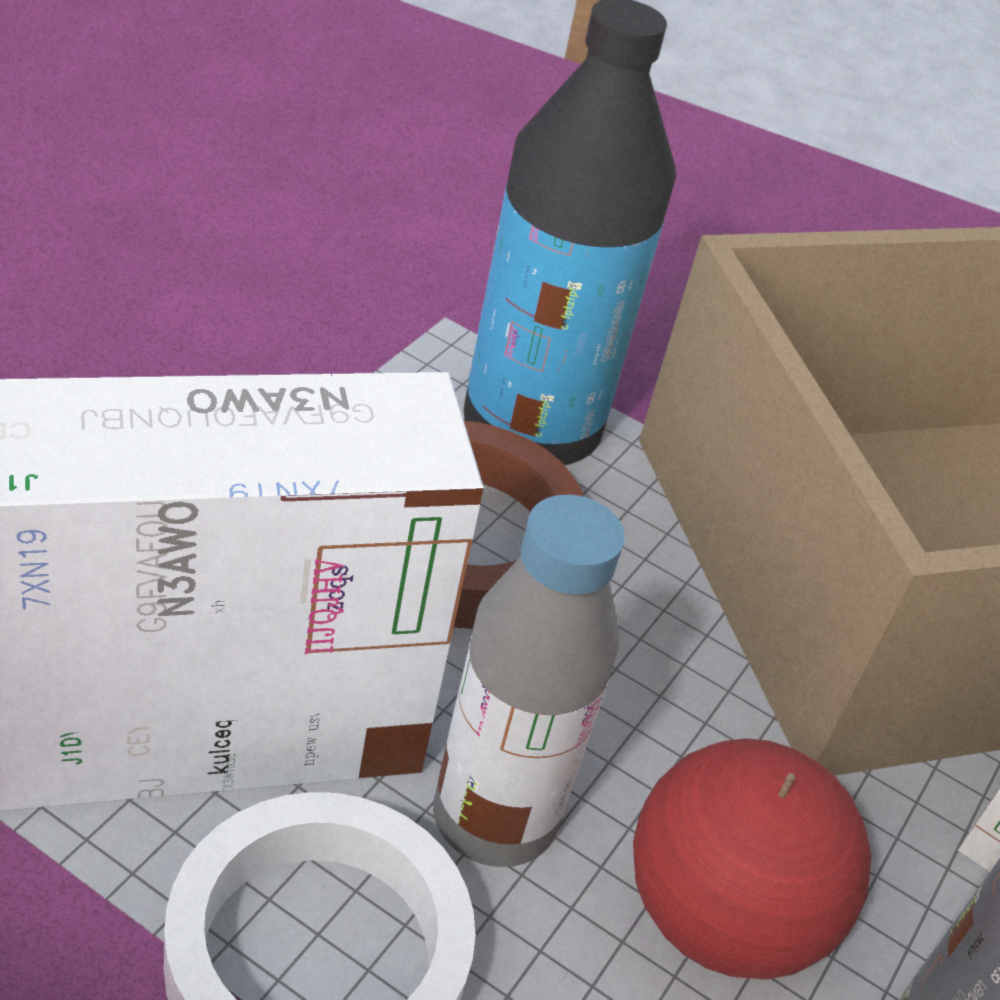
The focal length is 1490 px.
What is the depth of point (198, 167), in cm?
83.3
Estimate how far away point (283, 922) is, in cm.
51.2
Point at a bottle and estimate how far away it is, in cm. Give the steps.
Location: (576, 242)
Endpoints: (502, 205), (655, 248)
Size in the image = √((655 - 502)² + (248 - 205)²) = 159 px
Physical size ≈ 6.7 cm
Distance = focal length · physical size / size in the image = 1490 · 6.7 / 159 = 62.8 cm
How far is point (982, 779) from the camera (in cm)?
60.8
